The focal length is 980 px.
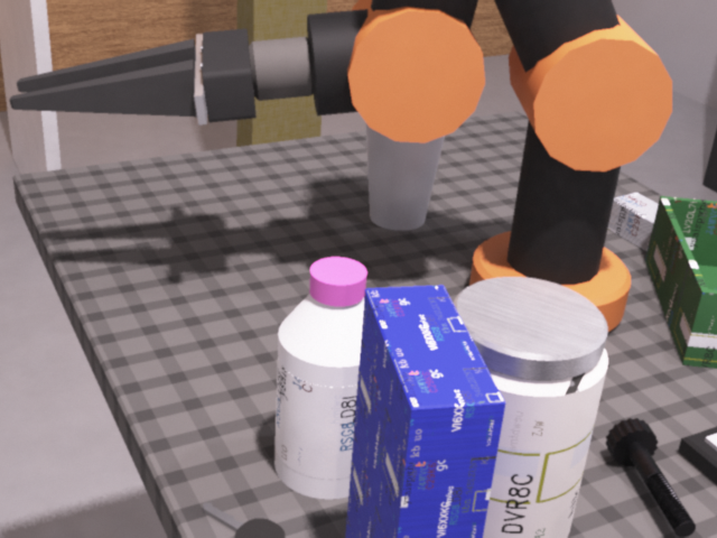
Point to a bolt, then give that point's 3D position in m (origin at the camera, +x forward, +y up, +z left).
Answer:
(638, 453), at (0.582, -0.109, -0.166)

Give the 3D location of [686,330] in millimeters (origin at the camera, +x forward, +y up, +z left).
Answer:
(701, -44, -234)

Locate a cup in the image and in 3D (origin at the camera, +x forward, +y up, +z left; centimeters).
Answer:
(400,179), at (82.9, 7.5, -3.6)

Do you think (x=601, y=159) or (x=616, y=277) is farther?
(x=616, y=277)

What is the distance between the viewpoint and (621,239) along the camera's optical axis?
34.33 inches

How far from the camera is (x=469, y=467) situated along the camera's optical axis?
1.252 ft

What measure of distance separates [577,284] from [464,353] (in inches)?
13.76

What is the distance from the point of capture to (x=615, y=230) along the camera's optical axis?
879mm

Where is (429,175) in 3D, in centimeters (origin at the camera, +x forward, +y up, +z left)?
(83.8, 8.0, -6.1)

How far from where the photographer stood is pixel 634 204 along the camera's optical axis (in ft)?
2.850

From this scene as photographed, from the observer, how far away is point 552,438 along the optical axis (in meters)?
0.475

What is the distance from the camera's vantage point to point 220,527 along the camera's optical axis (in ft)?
1.747

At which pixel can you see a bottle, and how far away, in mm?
(320, 381), 518 mm

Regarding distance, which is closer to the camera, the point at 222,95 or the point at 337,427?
the point at 337,427

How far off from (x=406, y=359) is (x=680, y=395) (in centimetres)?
34.9

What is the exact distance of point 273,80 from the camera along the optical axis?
26.29 inches

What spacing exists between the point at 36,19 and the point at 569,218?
69.53 inches

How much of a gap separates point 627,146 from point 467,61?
12.1 cm

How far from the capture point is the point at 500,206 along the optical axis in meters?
0.915

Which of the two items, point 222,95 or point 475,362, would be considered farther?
point 222,95
